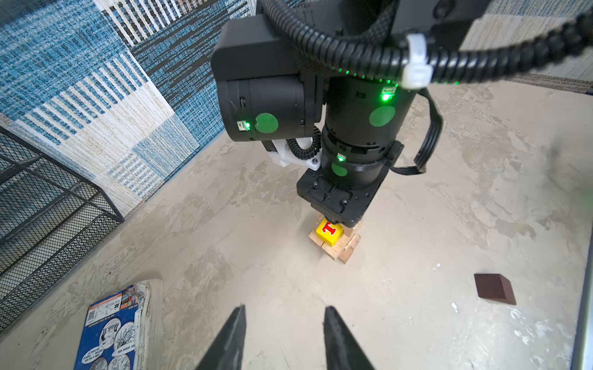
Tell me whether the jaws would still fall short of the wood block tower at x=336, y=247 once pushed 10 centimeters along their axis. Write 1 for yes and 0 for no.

1

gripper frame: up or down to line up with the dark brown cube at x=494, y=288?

To aim directly at the dark brown cube at x=494, y=288, the end effector must shift, in its own frame, down.

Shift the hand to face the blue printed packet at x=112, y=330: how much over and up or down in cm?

Move the gripper 27.7 centimeters to the left and 27.0 centimeters down.

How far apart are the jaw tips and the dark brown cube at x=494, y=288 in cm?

That's about 34.4 centimeters.

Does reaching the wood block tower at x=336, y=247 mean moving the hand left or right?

That's right.

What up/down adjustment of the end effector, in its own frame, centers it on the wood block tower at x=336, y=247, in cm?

In the end effector's frame, the vertical correction needed to align with the wood block tower at x=336, y=247 is 13.3 centimeters down.

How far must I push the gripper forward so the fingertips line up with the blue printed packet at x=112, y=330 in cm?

Something like 14.0 centimeters.

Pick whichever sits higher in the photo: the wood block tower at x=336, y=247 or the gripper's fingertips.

The wood block tower at x=336, y=247 is higher in the photo.

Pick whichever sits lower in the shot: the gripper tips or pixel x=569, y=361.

In the shot, pixel x=569, y=361 appears lower than the gripper tips.

